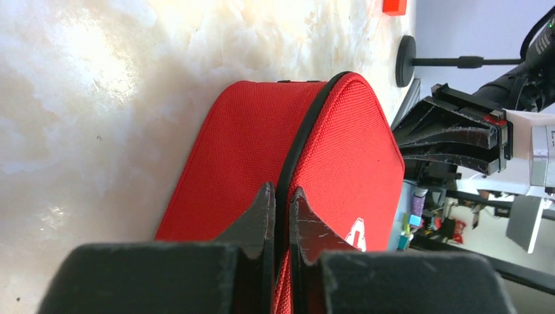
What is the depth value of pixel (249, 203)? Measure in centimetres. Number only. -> 15.5
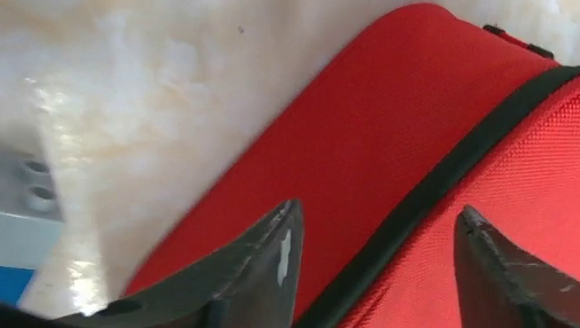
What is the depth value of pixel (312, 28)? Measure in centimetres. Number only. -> 20.6
